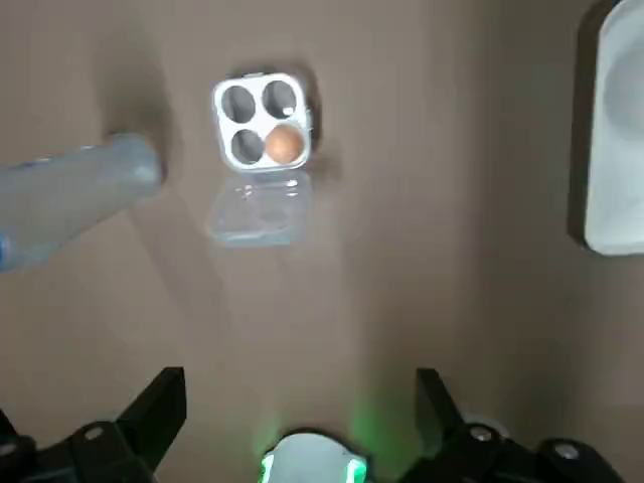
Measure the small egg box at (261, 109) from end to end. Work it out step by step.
Physical span ≈ 10.4 cm
Edges: (256, 73), (270, 171)
Span in the image = √((270 - 256)² + (171 - 73)²) = 99 px
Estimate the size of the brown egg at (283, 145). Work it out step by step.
Physical span ≈ 4.2 cm
Edges: (271, 157), (299, 130)
Span in the image = √((299 - 271)² + (157 - 130)²) = 39 px
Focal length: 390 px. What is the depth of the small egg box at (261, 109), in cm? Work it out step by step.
Depth = focal length × physical span / span in the image = 390 × 10.4 / 99 = 41.0 cm
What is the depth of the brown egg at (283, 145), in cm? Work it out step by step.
Depth = focal length × physical span / span in the image = 390 × 4.2 / 39 = 42.0 cm
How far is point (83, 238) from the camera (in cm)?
57.6
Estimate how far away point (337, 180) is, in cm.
47.5
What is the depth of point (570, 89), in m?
0.394
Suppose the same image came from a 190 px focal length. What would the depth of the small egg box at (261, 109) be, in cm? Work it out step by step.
Depth = focal length × physical span / span in the image = 190 × 10.4 / 99 = 20.0 cm
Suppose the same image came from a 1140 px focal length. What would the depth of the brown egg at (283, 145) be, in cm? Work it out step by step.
Depth = focal length × physical span / span in the image = 1140 × 4.2 / 39 = 122.8 cm
